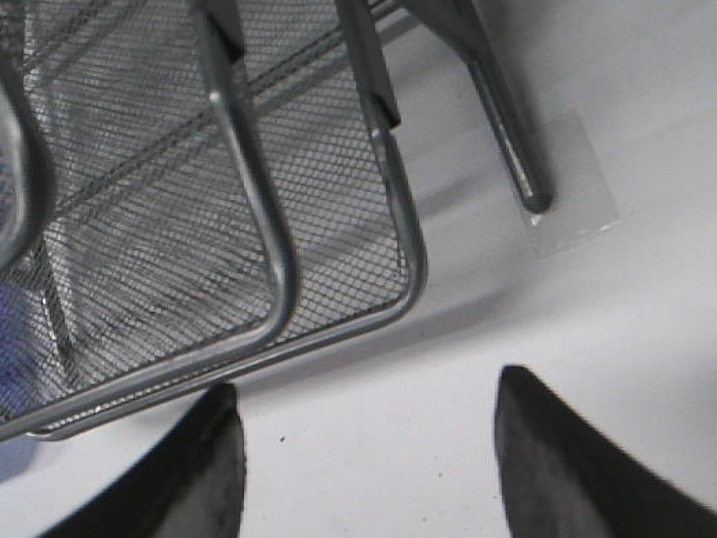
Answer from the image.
Tell me how far into the scene point [633, 221] sits, measured from the camera. (Unit: mm) No need to be exact. 213
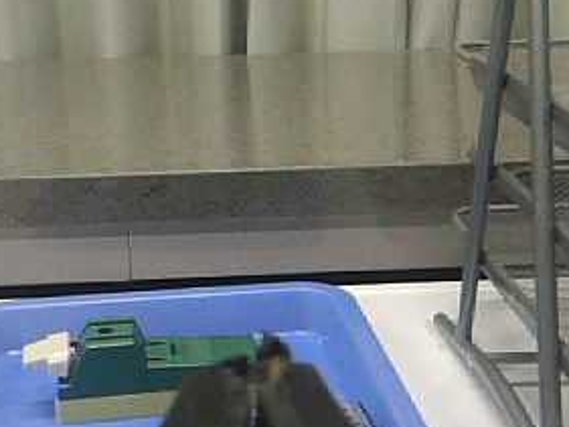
Tell me how far into the scene point [434, 158] sits, measured from the camera. (Unit: mm) No need to be exact. 757
